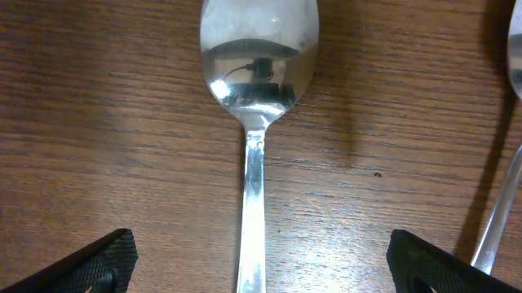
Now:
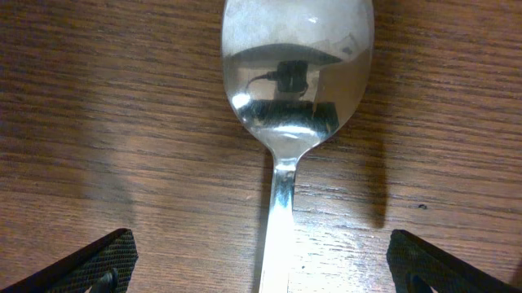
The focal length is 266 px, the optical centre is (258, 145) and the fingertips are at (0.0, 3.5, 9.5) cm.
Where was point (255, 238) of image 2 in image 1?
[236, 205]
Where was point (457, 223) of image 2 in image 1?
[408, 189]
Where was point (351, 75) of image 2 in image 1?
[305, 62]
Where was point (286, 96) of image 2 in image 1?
[257, 81]
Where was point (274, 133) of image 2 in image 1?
[246, 111]
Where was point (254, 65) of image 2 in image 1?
[227, 57]
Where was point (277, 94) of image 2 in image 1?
[251, 80]
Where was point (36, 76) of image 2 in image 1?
[51, 69]
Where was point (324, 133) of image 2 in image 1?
[285, 108]
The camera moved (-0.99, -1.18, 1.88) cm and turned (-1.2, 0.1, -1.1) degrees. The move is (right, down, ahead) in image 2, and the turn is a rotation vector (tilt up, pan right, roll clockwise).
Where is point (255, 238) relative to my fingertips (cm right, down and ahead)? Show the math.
In image 1: (236, 205)
Lens distortion: small
Without the rotation = (236, 205) rotated by (1.2, -0.1, 1.1) degrees = (235, 199)
Shift in y = 199 − 238 = -39 px
Pixels from centre = 199 − 145 = 54 px
Depth = (focal length × move down − pixels from centre × move ahead) ÷ shift = (266 × (-1.18) − 54 × 1.88) ÷ (-39) = (-313.88 − 101.52) ÷ (-39) = -415.4 ÷ (-39) = 10.7 cm
Right of the camera = (x − centre x) × depth ÷ focal length = (255 − 258) × 10.7 ÷ 266 = -0.1 cm
Down from the camera = (y − centre y) × depth ÷ focal length = (238 − 145) × 10.7 ÷ 266 = 3.7 cm
Offset = (right, down, depth) − fingertips = (-0.1, 3.7, 10.7) − (0.0, 3.5, 9.5) = (-0.1, 0.2, 1.2) cm
Would closing now pinch that exact spot? maybe
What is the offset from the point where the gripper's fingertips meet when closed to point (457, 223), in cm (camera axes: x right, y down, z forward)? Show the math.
In image 1: (408, 189)
Lens distortion: small
Without the rotation = (408, 189) rotated by (1.2, -0.1, 1.1) degrees = (406, 186)
Shift in x = 406 − 457 = -51 px
Pixels from centre = 406 − 258 = 148 px
Depth = (focal length × move right − pixels from centre × move ahead) ÷ shift = (266 × (-0.99) − 148 × 1.88) ÷ (-51) = (-263.34 − 278.24) ÷ (-51) = -541.58 ÷ (-51) = 10.6 cm
Right of the camera = (x − centre x) × depth ÷ focal length = (457 − 258) × 10.6 ÷ 266 = 7.9 cm
Down from the camera = (y − centre y) × depth ÷ focal length = (223 − 145) × 10.6 ÷ 266 = 3.1 cm
Offset = (right, down, depth) − fingertips = (7.9, 3.1, 10.6) − (0.0, 3.5, 9.5) = (7.9, -0.4, 1.1) cm
Would closing now pinch that exact spot? no
